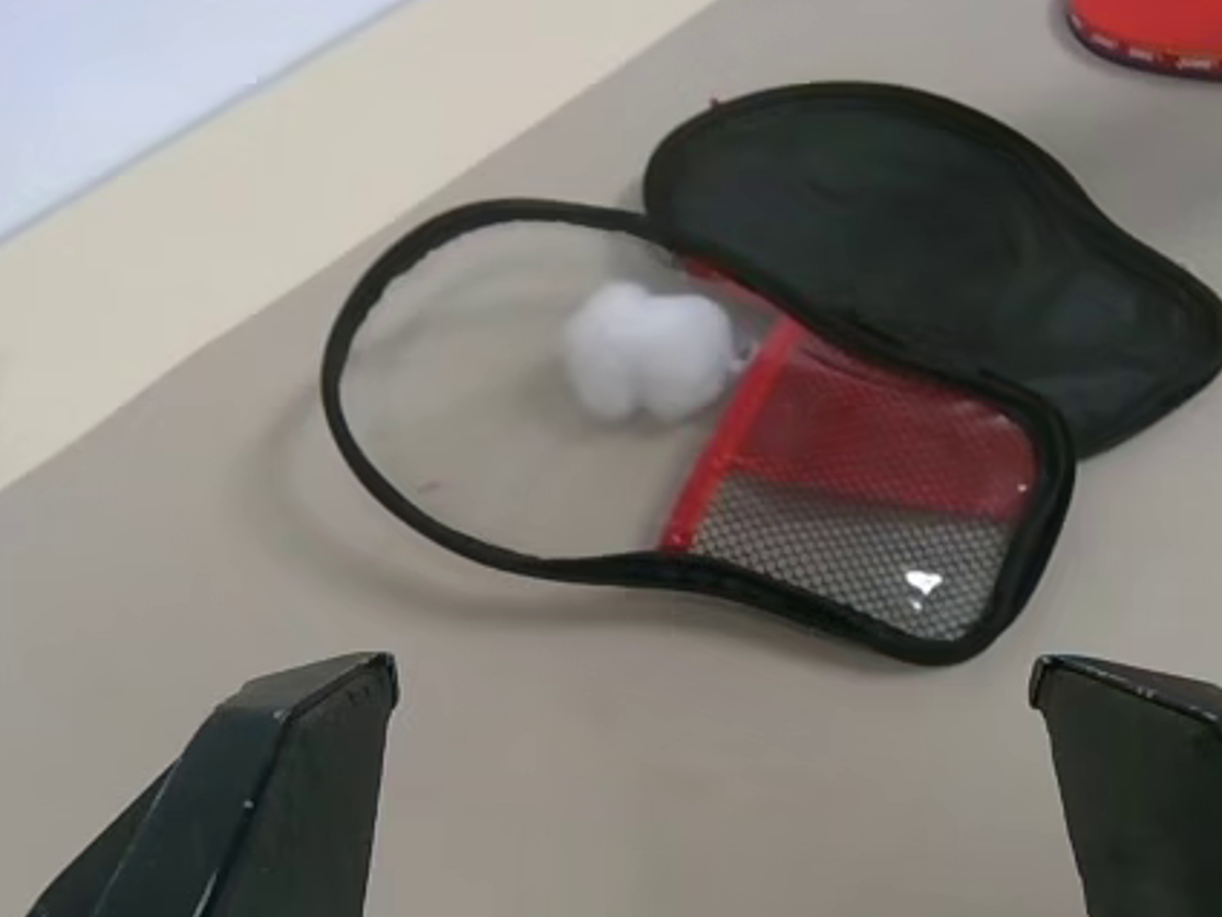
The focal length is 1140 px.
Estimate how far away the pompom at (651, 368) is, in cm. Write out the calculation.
Actual span ≈ 4.2 cm
Edge pixels: (649, 413), (655, 295)
Span in pixels = √((655 - 649)² + (413 - 295)²) = 118 px
Depth = focal length · actual span / span in pixels = 1140 · 4.2 / 118 = 40.6 cm
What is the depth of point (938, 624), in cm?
34.4
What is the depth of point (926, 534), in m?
0.36
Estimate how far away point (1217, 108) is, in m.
0.49
